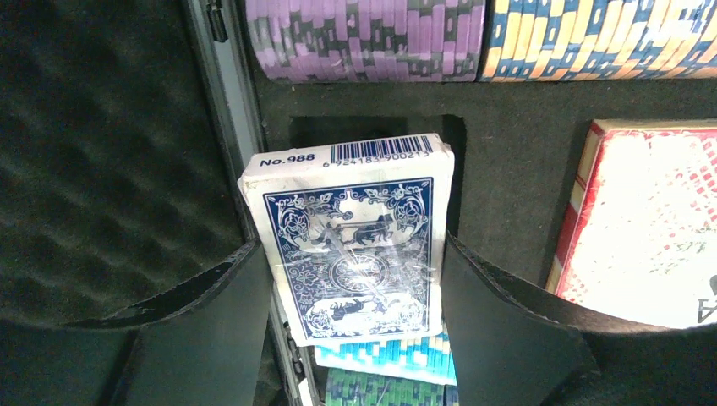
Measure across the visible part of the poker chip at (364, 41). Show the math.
Real size ~ 6.7 cm
Opposite edges: (251, 41), (480, 41)
Apparent size = 480 - 251 = 229 px
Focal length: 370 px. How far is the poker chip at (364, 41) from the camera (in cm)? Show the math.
Distance = focal length * real size / apparent size = 370 * 6.7 / 229 = 10.8 cm
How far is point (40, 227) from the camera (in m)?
0.142
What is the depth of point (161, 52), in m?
0.132
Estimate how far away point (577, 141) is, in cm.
12.4
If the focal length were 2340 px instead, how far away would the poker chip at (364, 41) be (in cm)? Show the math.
Distance = focal length * real size / apparent size = 2340 * 6.7 / 229 = 68.5 cm
